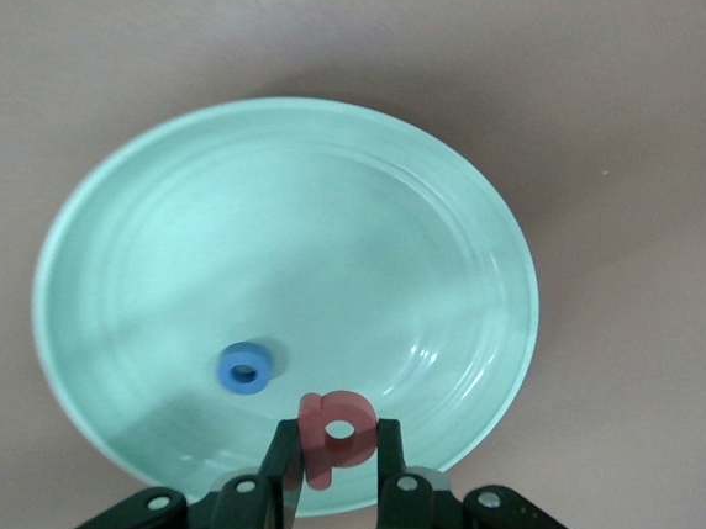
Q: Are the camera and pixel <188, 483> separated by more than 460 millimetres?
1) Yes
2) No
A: 2) No
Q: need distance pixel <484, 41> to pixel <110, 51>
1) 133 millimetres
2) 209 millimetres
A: 1) 133 millimetres
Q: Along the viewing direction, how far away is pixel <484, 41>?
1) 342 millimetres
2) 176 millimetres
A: 2) 176 millimetres
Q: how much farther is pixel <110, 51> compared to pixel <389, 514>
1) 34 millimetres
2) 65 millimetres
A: 2) 65 millimetres
